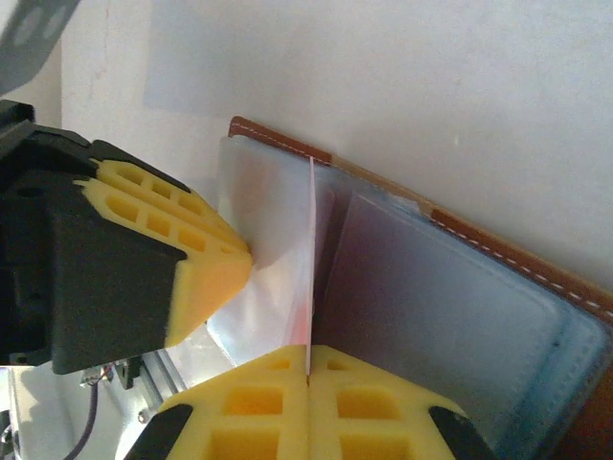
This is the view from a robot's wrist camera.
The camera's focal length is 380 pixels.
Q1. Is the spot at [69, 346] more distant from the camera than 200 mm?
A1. nope

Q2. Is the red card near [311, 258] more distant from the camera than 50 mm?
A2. yep

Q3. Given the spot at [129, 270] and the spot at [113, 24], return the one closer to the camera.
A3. the spot at [129, 270]

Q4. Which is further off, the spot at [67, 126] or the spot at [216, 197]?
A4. the spot at [67, 126]

